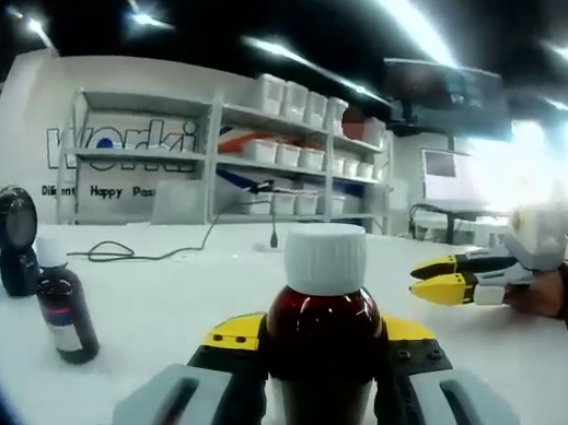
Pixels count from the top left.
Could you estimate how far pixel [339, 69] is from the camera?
126.7 in

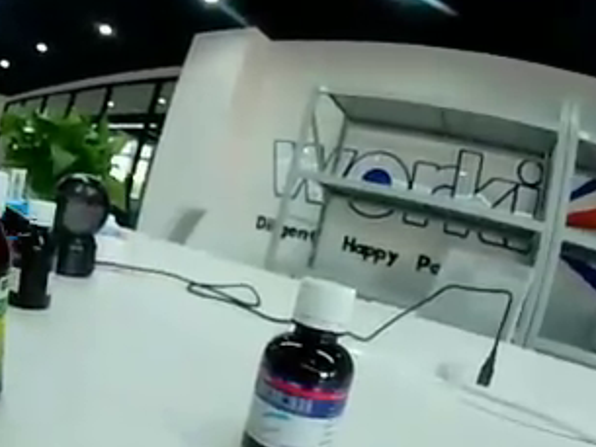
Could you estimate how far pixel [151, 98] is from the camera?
167.9 in

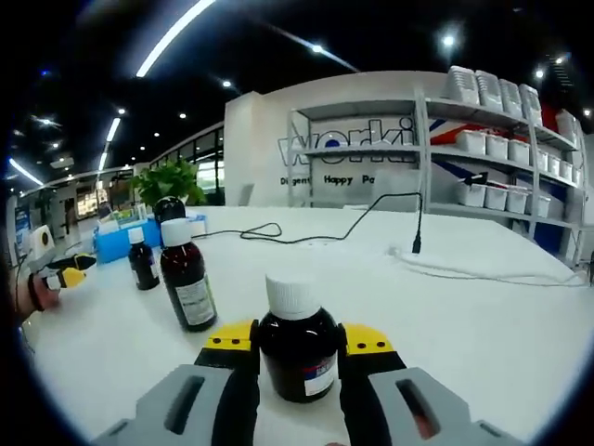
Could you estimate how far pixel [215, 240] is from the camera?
20.7 in

